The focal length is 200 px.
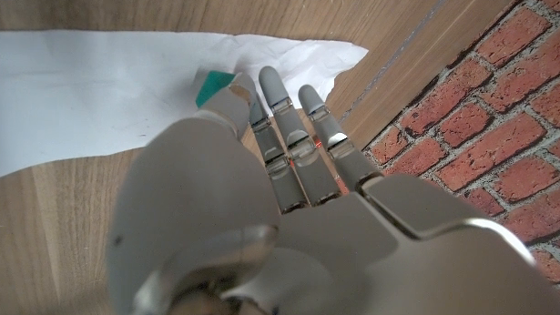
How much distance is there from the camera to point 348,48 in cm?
21.0

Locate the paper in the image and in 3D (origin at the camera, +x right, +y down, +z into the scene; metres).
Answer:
(95,94), at (-0.113, -0.035, 0.121)

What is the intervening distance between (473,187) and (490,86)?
194 mm

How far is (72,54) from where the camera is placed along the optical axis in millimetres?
103

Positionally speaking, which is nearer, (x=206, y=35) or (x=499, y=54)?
(x=206, y=35)

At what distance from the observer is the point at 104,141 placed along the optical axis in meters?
0.144

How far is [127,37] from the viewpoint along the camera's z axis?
111mm

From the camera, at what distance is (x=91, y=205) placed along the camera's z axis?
0.178 m

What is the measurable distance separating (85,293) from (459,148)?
739mm

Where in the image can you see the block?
[214,85]

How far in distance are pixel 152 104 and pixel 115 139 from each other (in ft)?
0.127

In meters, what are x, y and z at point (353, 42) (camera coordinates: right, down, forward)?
(0.080, -0.116, 0.228)

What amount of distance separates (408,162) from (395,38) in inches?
13.67

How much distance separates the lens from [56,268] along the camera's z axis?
211 mm

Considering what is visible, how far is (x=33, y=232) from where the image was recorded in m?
0.163

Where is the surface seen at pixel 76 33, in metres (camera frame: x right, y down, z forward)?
(-0.101, -0.056, 0.098)

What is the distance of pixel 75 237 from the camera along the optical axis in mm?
194

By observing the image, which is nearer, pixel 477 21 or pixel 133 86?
pixel 133 86
